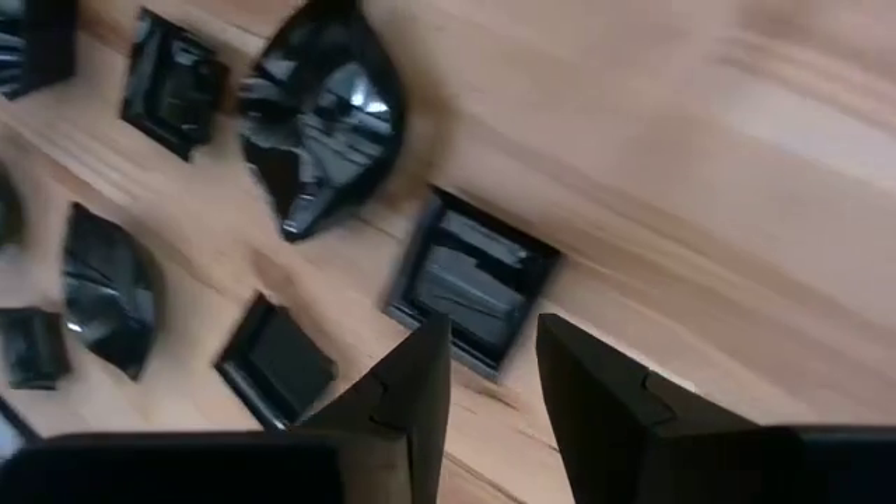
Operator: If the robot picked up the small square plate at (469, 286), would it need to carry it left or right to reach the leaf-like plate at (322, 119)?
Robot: Left.
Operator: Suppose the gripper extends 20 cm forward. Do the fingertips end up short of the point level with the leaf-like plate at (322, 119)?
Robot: No.
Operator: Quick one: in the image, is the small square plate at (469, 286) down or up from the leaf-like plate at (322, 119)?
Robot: Down.
